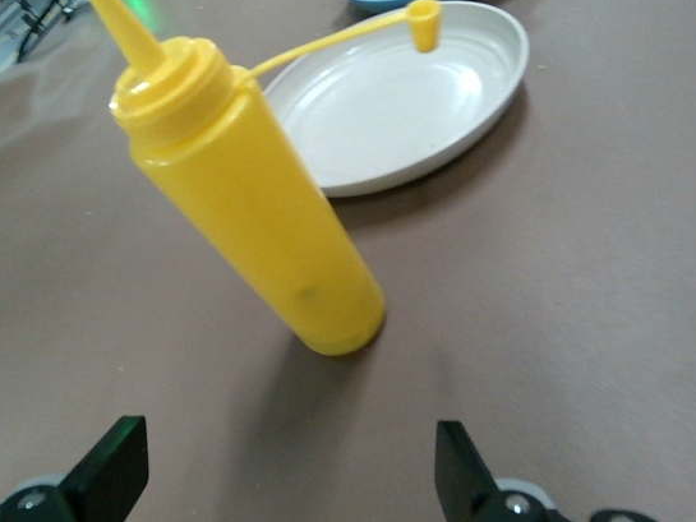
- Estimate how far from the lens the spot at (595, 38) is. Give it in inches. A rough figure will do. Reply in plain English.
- Maybe 13 in.
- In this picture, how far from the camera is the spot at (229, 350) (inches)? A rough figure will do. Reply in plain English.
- 11 in.
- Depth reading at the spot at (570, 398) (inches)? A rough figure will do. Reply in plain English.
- About 8 in.
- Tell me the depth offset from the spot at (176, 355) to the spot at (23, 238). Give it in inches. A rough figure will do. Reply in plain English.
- Roughly 6 in farther from the camera.
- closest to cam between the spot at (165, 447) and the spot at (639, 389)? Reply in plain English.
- I'd say the spot at (639, 389).
